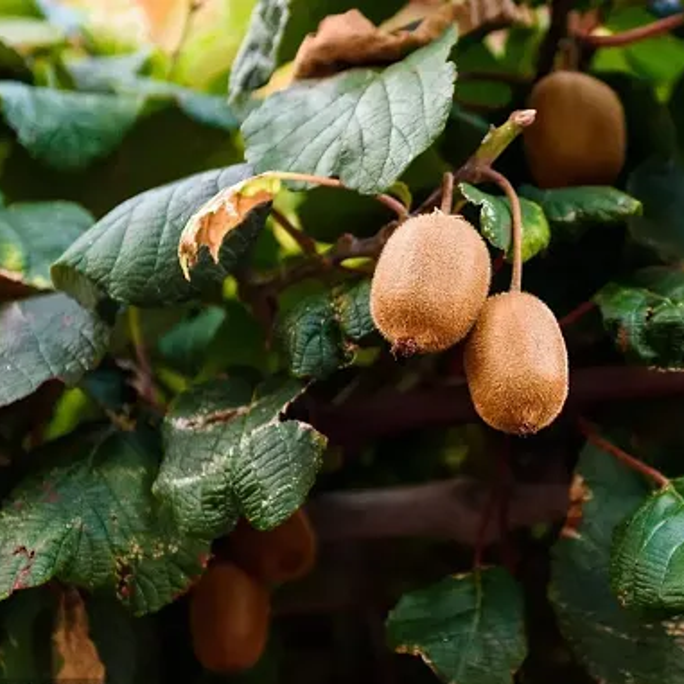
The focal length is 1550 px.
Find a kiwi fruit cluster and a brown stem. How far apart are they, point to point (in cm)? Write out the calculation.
Kiwi fruit cluster: at (246, 591), depth ~ 74.9 cm
Brown stem: at (598, 390), depth ~ 75.5 cm
Gap in the image plane ~ 19.6 cm
Depth gap = 75.5 - 74.9 = 0.6 cm
Total distance = sqrt(gap in the image plane**2 + depth gap**2) = sqrt(19.6**2 + 0.6**2) = 19.6 cm
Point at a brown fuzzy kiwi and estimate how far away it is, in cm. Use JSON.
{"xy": [429, 284], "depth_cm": 59.4}
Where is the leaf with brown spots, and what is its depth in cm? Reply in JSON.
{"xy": [640, 638], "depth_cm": 70.7}
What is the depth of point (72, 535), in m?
0.671
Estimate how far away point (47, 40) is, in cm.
92.8
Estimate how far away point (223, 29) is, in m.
0.976
